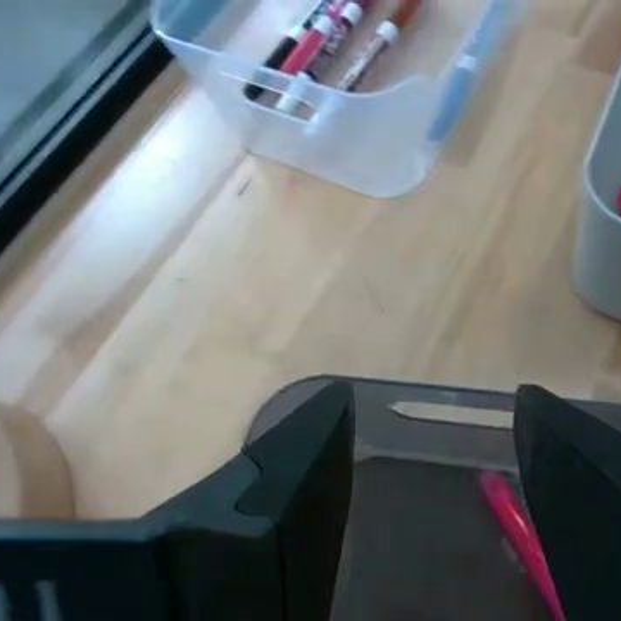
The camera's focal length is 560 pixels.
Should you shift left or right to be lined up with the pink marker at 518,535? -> right
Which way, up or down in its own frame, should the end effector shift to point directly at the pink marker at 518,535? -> down
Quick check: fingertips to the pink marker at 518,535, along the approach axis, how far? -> ~80 mm
